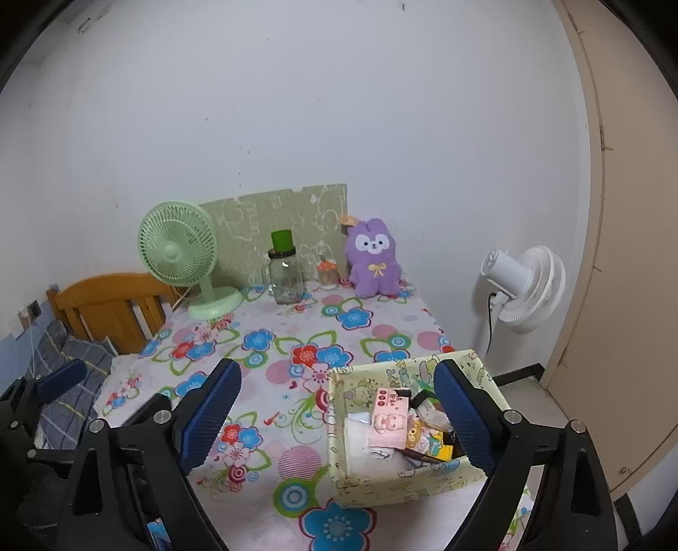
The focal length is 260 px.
Operator: Which side of the fuzzy purple plush bunny, right or left, should a spoon go if it must sit between the fuzzy purple plush bunny and the white floor fan in the picture?
Robot: right
Operator: Does the pink tissue pack need a bigger clear spot on the shelf than the fuzzy purple plush bunny before the robot sets it down?
Robot: no
Operator: If the left arm grips the pink tissue pack across its width and the right arm grips the fuzzy purple plush bunny the same way, which arm's gripper is open narrower, left arm or right arm?
Robot: left arm
Operator: When the pink tissue pack is pulled away from the white floor fan, which side of the pink tissue pack goes last, right or left?
Robot: right
Operator: Which would a tape measure from the camera show a smaller reading for, the pink tissue pack or the white floor fan?
Robot: the pink tissue pack
Operator: With fake shallow focus locked on the nearest part of the scene, which of the pink tissue pack or the fuzzy purple plush bunny would look crisper?
Robot: the pink tissue pack
